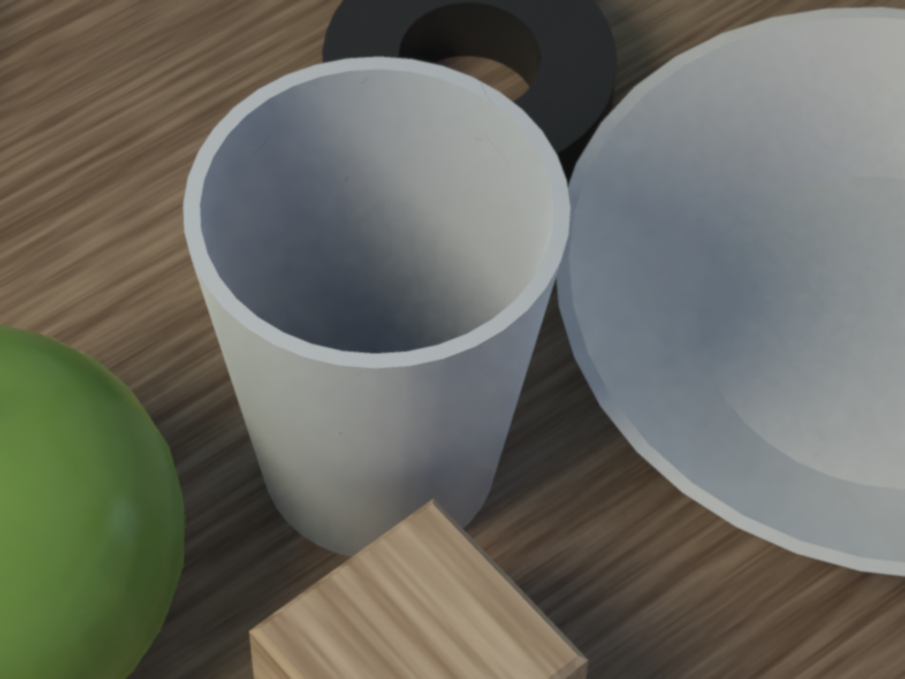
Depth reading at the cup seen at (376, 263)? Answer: ~20.3 in
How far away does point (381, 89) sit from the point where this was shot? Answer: ~18.8 in
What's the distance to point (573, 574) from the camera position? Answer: ~20.3 in
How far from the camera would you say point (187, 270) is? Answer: ~21.9 in
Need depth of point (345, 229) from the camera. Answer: ~19.9 in
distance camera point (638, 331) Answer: ~21.0 in
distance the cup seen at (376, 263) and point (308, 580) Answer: ~2.6 in
